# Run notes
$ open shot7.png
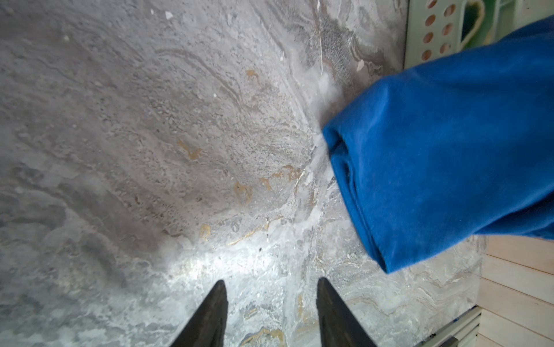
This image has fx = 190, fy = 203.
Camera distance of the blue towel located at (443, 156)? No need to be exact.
About 0.16 m.
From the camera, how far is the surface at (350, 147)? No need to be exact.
Estimated at 0.16 m.
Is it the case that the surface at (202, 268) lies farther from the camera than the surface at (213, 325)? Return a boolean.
True
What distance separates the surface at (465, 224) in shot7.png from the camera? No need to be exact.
The camera is 0.16 m from the surface at (465, 224) in shot7.png.
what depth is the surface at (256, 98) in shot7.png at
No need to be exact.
That's 0.13 m.
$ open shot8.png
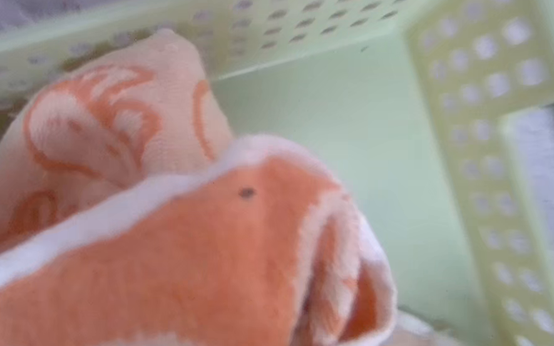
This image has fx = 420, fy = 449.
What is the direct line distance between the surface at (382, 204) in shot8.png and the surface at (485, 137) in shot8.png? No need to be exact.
That's roughly 0.05 m.
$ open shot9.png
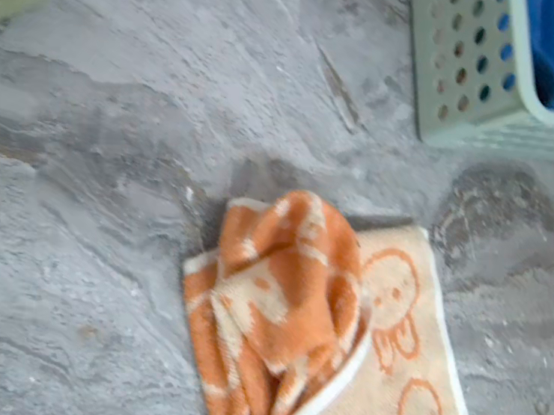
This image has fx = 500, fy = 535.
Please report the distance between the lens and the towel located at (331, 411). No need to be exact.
Close to 0.23 m.
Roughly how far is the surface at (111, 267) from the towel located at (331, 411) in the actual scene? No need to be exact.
Estimated: 0.12 m.
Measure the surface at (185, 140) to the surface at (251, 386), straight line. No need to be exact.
roughly 0.12 m
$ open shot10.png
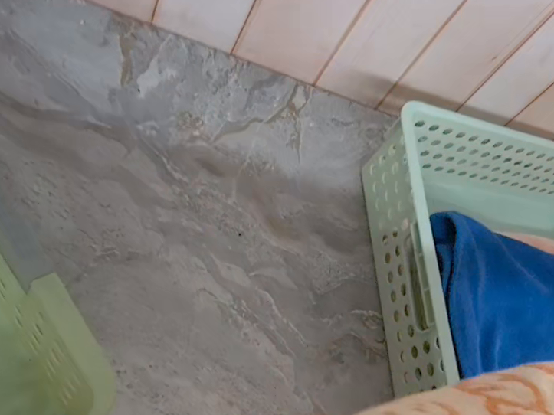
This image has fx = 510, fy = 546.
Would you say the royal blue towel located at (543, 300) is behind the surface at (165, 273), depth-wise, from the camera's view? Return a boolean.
True
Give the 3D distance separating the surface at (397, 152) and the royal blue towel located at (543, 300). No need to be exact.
That's roughly 0.17 m.
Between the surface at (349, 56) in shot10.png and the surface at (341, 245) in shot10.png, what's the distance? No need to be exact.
approx 0.16 m
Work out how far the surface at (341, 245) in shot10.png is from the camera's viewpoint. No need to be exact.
It's about 0.42 m away.
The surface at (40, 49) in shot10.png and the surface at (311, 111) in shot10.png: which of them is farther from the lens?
The surface at (311, 111) in shot10.png, by depth.
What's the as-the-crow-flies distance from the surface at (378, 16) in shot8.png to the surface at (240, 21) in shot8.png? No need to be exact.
That's roughly 0.08 m.
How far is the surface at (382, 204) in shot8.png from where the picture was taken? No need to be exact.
I'd estimate 0.22 m.
